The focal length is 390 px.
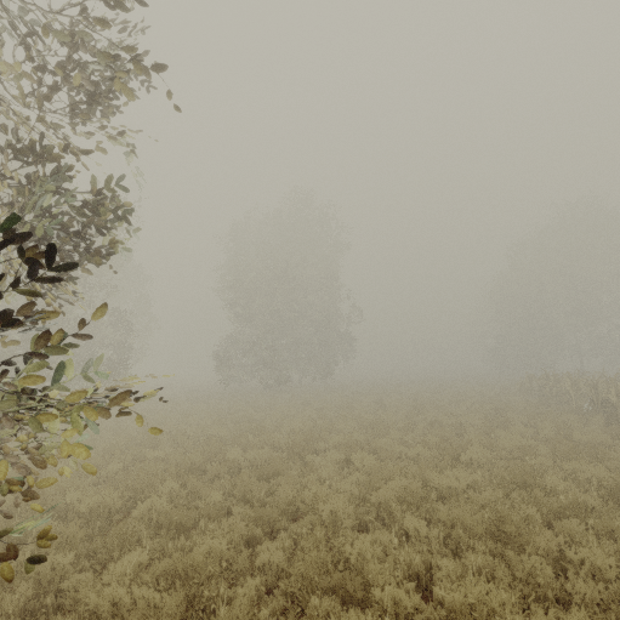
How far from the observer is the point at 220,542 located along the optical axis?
593cm

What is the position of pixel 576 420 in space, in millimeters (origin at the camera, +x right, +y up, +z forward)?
(9699, -3997, 15078)

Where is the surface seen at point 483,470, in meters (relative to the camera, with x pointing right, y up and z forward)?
(4.01, -3.71, 9.53)

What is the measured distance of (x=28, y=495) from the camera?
10.9 ft

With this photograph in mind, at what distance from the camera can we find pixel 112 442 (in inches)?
472

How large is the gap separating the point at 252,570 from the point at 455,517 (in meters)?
3.26

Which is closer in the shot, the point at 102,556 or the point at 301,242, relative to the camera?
the point at 102,556

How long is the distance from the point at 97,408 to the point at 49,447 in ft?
4.07

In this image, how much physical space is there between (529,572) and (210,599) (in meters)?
3.95

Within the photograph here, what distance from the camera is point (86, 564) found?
5.54 metres

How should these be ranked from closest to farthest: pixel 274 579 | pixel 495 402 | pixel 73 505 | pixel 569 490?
pixel 274 579, pixel 73 505, pixel 569 490, pixel 495 402

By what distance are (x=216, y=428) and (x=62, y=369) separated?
11935mm

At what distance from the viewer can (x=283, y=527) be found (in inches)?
273

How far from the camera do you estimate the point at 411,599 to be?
14.8ft

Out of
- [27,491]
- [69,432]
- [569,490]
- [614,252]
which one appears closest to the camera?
[69,432]

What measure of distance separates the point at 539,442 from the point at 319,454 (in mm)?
6400

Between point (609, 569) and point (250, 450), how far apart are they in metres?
8.82

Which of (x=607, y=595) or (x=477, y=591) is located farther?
(x=607, y=595)

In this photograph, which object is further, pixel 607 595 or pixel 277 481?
pixel 277 481

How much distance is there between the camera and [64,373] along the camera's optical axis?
113 inches
